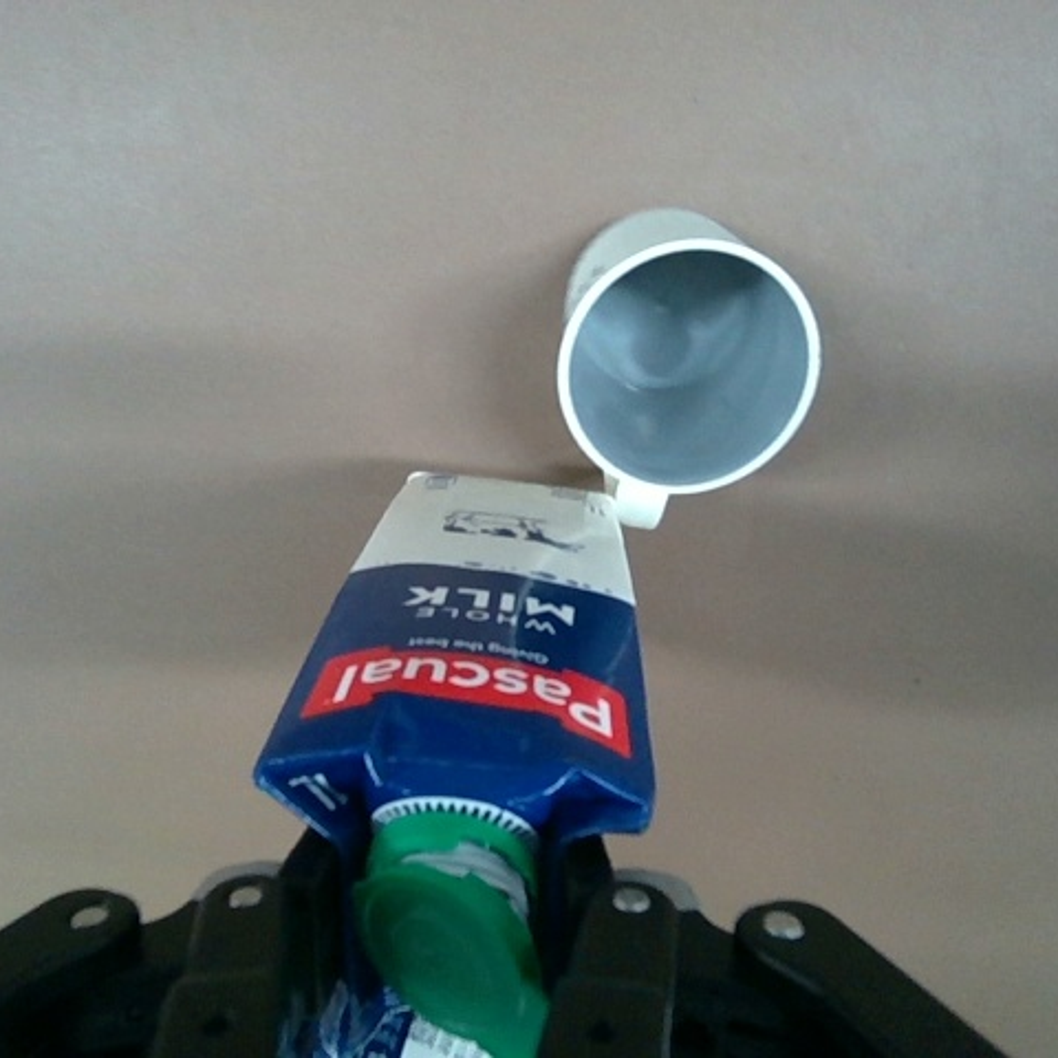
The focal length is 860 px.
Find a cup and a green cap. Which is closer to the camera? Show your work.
Cup: pixel (691, 342), depth: about 34.6 cm
Green cap: pixel (446, 937), depth: about 12.2 cm
Depths: 12.2 < 34.6
Closer to the camera: green cap
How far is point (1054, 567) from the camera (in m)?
0.376
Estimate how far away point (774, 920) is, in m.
0.111
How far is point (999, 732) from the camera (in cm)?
40.2
